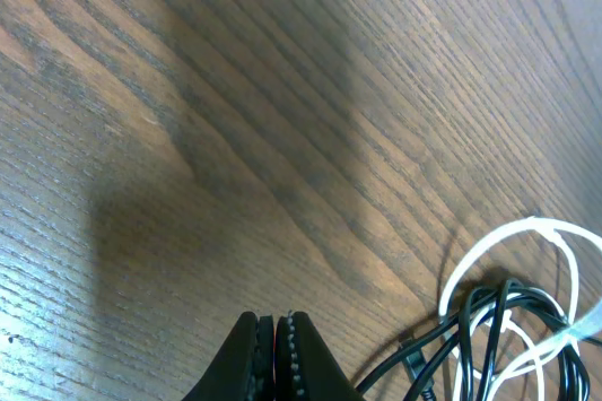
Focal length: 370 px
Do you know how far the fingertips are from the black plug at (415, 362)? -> 12.3 centimetres.
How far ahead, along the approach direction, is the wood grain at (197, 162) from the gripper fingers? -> 6.2 centimetres.
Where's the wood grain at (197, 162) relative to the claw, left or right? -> Left.
